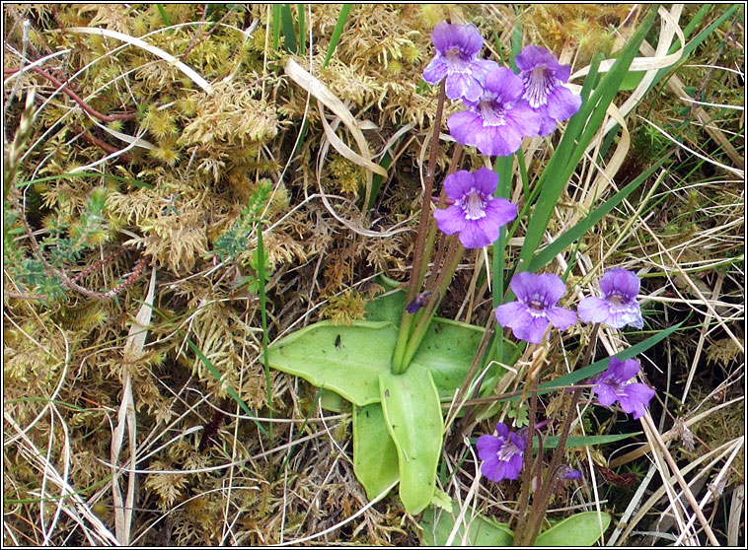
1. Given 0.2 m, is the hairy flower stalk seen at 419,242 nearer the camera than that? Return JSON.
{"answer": false}
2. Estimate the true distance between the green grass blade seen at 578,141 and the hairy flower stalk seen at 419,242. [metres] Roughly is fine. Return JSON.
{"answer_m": 0.06}
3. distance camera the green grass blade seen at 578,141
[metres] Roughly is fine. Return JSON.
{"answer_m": 0.30}
